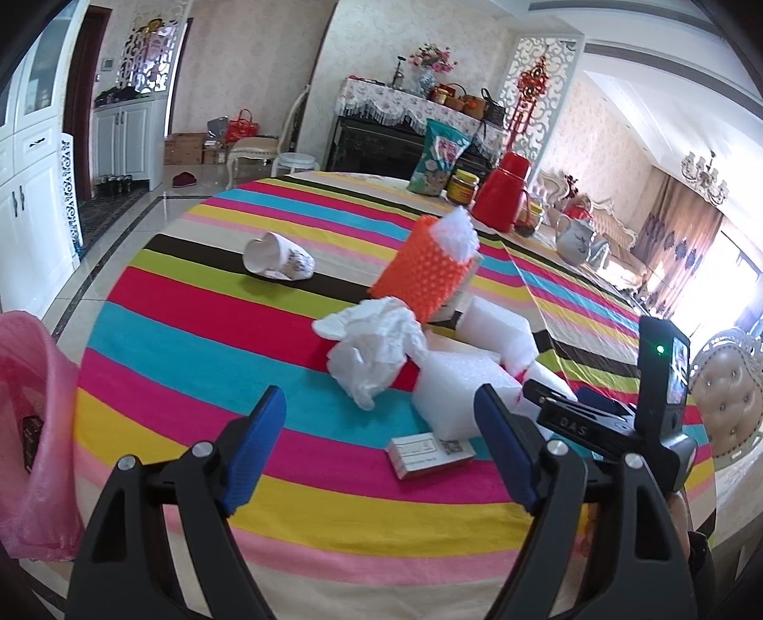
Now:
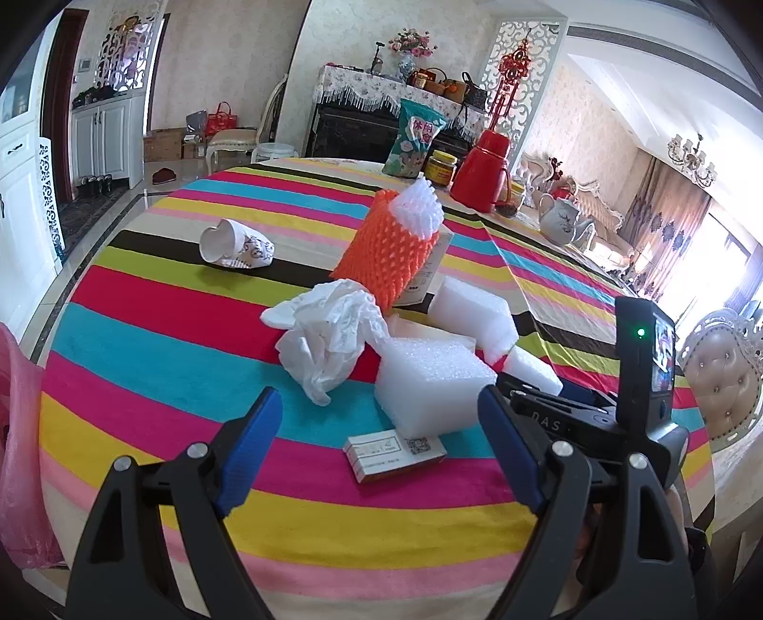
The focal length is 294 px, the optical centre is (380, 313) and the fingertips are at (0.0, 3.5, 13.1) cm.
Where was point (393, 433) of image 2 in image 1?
[430, 435]
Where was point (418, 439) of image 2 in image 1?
[452, 441]
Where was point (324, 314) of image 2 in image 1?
[374, 328]
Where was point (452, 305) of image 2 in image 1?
[480, 323]
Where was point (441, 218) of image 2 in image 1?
[476, 244]
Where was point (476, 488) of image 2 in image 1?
[498, 487]
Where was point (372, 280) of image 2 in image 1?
[412, 298]
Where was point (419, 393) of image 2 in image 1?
[457, 400]
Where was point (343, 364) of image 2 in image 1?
[388, 373]
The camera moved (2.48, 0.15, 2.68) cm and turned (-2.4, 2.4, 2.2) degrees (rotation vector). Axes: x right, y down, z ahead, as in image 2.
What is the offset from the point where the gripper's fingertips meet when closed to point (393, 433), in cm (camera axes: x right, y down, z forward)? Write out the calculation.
Match in image 1: (430, 435)
Lens distortion: too large to triangulate
Depth by eye ≈ 19.8 cm
Right of the camera ≈ 0.9 cm
Down from the camera ≈ 8.6 cm
Offset = (right, down, depth) - fingertips = (0.9, 8.6, 19.8) - (0.0, 3.5, 13.1) = (0.9, 5.1, 6.7) cm
If I closed now, would that point be between the fingertips? no
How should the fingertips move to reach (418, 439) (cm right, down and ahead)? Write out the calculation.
Match in image 1: (452, 441)
Lens distortion: too large to triangulate
Depth by eye ≈ 19.8 cm
Right of the camera ≈ 2.7 cm
Down from the camera ≈ 9.1 cm
Offset = (right, down, depth) - fingertips = (2.7, 9.1, 19.8) - (0.0, 3.5, 13.1) = (2.7, 5.6, 6.7) cm
If I closed now, would that point be between the fingertips? no
